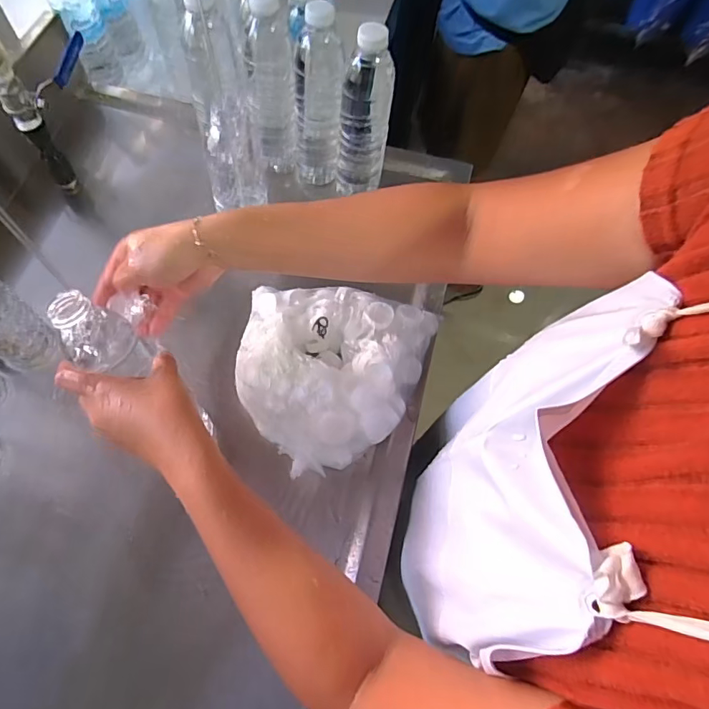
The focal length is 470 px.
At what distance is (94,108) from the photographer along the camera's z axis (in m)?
0.72

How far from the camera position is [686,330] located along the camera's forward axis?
0.791ft

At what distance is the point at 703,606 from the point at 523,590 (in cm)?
8.7

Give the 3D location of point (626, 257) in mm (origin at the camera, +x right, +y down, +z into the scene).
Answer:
(170, -60, 309)

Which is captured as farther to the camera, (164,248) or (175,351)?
(175,351)

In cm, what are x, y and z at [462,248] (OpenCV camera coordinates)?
(8.9, -8.7, 40.2)

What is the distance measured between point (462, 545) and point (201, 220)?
1.036 feet

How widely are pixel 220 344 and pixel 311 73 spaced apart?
0.33 metres

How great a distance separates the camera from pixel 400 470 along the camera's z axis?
0.52 metres

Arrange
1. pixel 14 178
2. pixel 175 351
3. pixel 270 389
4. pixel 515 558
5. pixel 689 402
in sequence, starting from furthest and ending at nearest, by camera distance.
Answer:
pixel 14 178 → pixel 175 351 → pixel 270 389 → pixel 515 558 → pixel 689 402

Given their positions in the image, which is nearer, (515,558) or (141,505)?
(515,558)

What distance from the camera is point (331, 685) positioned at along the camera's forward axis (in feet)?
0.94

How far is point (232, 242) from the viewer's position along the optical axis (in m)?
0.39

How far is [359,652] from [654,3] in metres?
2.54

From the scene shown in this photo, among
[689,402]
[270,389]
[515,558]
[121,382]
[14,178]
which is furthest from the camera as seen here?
[14,178]

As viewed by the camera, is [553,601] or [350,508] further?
[350,508]

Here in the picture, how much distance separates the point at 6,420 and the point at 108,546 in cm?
18.4

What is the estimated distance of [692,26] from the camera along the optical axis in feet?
6.59

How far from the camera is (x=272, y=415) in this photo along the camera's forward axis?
456mm

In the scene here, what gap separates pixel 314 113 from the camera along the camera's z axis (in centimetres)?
57.6

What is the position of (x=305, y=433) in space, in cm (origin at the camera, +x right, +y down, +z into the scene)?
(-4.8, 7.7, 45.0)

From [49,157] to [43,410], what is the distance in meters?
0.33

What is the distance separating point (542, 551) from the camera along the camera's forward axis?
0.25 meters
